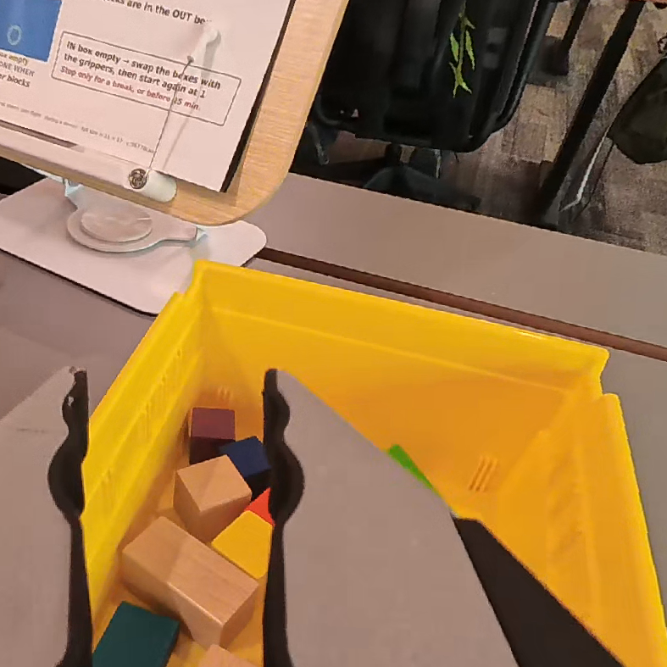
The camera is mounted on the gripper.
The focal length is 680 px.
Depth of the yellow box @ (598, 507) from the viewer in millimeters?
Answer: 307 mm
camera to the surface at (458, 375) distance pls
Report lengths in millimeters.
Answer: 388 mm
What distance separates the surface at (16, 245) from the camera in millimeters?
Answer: 534 mm
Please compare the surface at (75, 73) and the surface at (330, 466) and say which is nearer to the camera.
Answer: the surface at (330, 466)
